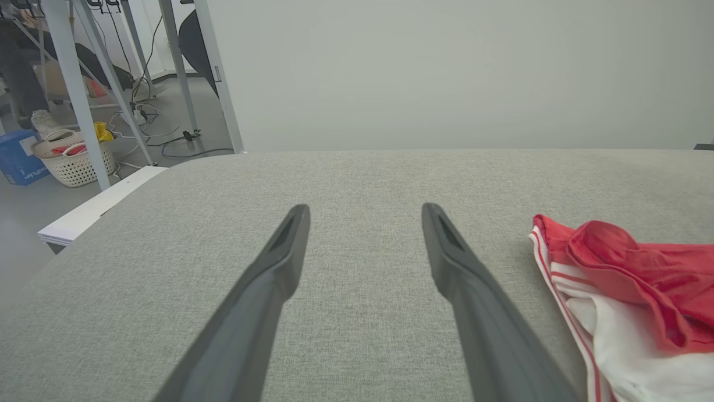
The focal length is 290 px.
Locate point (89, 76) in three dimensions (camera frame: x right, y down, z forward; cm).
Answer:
(-203.0, -94.4, 201.7)

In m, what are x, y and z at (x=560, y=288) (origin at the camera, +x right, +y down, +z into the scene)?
(0.156, 0.067, 0.215)

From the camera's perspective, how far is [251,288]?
0.07 m

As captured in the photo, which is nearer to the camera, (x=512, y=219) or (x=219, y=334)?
(x=219, y=334)

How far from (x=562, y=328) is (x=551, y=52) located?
592mm

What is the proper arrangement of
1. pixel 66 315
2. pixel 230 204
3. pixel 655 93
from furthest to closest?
pixel 655 93, pixel 230 204, pixel 66 315

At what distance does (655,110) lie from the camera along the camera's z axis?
61.0 centimetres

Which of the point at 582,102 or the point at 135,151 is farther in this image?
the point at 135,151

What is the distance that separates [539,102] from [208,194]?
689mm

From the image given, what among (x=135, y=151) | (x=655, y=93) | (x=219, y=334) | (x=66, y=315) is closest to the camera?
(x=219, y=334)

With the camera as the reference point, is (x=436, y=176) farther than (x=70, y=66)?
No

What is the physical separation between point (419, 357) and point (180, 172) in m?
0.43

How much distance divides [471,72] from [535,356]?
0.66m

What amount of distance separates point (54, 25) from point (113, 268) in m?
0.93

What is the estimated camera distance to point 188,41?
107.1 centimetres

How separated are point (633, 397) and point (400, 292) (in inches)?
5.76

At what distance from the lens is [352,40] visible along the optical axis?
579mm

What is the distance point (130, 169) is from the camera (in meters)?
1.23

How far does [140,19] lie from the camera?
208.2 centimetres

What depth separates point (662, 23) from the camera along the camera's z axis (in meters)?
0.51

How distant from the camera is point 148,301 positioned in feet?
0.77

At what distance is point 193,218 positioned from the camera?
12.81 inches

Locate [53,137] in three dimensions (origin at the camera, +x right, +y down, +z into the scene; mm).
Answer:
(-1743, -361, 1517)
